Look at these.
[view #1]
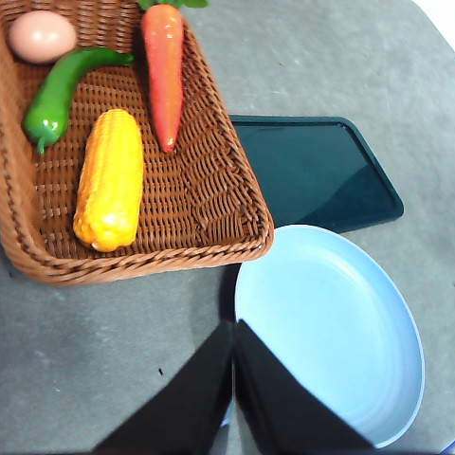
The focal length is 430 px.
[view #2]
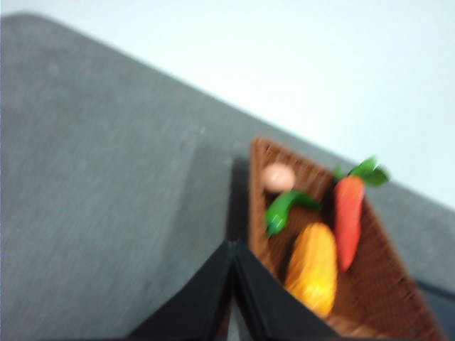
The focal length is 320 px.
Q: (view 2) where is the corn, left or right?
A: Right
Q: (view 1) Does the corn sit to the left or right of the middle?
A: Left
